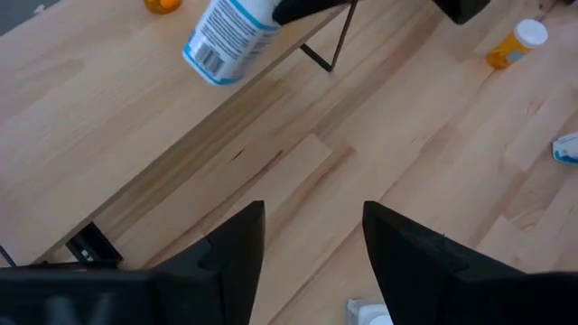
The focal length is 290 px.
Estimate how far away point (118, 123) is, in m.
0.259
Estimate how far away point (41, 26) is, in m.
0.279
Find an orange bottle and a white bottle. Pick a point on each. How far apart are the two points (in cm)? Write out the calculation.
Orange bottle: at (528, 36), depth ≈ 41.8 cm
White bottle: at (237, 28), depth ≈ 17.9 cm
Gap across the image ≈ 39.0 cm
Depth gap = 41.8 − 17.9 = 23.9 cm
Straight-line distance = √(gap across the image² + depth gap²) = √(39.0² + 23.9²) = 45.7 cm
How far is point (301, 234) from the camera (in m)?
0.386
